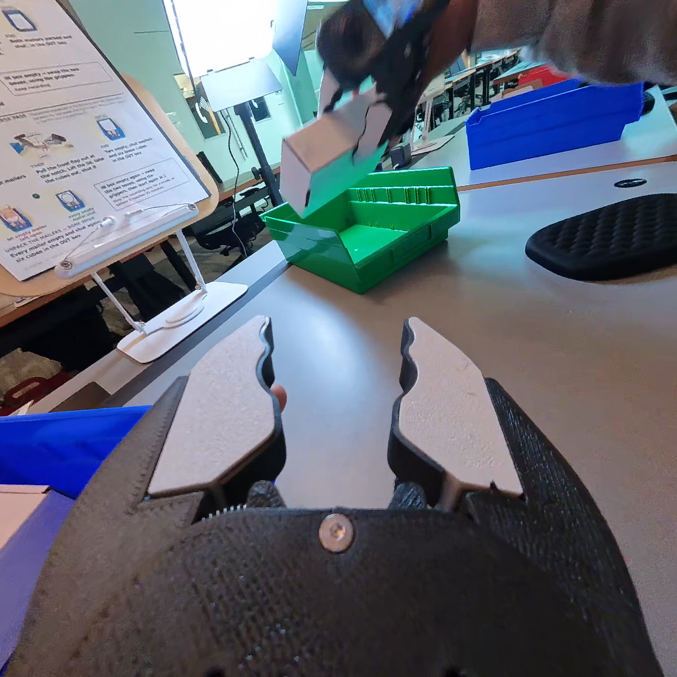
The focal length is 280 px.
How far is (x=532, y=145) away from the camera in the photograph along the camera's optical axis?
613 mm

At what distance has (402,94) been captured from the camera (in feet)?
0.916

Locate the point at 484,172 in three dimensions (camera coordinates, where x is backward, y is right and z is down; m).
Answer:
(-0.655, 0.337, -0.383)

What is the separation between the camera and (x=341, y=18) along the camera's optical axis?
20.7cm

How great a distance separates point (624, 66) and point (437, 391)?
368mm

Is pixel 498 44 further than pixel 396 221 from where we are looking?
No

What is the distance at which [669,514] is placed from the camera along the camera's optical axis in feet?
0.489

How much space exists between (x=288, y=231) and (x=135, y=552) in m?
0.474

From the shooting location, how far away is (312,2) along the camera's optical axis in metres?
4.587

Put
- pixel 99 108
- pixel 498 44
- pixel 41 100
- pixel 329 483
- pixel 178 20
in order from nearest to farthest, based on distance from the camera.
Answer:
1. pixel 329 483
2. pixel 498 44
3. pixel 41 100
4. pixel 99 108
5. pixel 178 20

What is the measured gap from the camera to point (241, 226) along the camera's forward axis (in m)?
2.283

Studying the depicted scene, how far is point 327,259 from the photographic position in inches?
16.46

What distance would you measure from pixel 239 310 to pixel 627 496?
0.495 m

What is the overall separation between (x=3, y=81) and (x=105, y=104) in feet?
0.335

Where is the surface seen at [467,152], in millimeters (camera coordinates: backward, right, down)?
(-851, 387, -558)

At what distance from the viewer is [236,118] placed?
472.5 cm

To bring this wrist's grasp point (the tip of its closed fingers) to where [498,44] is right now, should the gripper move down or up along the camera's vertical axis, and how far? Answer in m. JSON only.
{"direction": "up", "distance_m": 0.265}

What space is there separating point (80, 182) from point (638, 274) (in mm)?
680

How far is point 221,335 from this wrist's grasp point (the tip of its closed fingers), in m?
0.350

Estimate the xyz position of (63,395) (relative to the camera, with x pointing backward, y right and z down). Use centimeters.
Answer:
(-44.4, -43.0, 8.9)

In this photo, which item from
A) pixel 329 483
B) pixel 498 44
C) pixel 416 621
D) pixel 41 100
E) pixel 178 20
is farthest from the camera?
pixel 178 20

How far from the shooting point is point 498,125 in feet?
1.993

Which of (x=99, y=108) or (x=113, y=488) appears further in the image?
(x=99, y=108)

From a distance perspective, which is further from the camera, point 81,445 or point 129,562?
point 81,445

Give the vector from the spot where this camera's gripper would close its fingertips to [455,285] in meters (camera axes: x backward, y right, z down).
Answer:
(-0.216, 0.149, -0.058)

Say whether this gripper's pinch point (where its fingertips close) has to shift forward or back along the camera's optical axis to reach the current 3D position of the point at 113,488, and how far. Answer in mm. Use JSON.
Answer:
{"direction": "back", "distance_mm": 84}

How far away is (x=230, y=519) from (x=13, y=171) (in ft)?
1.790
